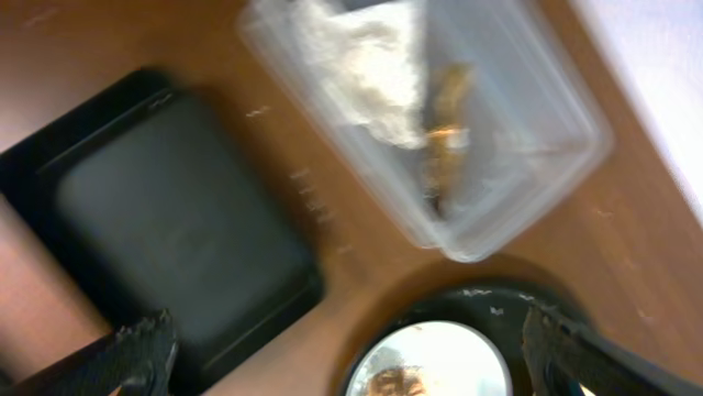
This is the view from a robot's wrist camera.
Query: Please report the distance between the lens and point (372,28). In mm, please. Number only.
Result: 369
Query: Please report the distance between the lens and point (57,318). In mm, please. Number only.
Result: 337
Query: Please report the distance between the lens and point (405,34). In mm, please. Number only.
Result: 376
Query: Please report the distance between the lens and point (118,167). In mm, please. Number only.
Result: 348
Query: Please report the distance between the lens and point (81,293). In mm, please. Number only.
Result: 341
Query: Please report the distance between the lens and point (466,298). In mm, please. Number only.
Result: 411
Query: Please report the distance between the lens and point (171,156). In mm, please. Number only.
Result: 357
